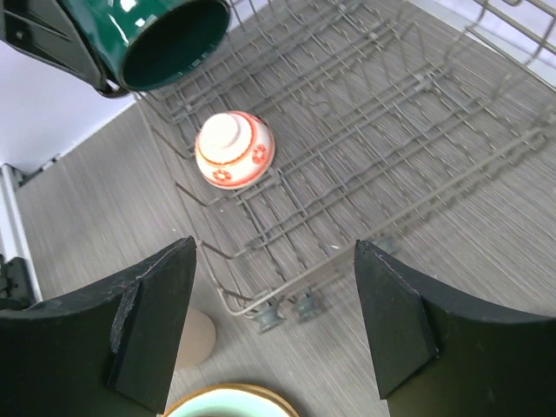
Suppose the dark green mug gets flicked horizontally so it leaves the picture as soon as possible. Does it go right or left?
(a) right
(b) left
(b)
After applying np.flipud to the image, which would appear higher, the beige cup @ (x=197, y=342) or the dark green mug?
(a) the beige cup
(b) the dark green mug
(a)
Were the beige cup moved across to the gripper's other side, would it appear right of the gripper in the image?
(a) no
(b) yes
(b)
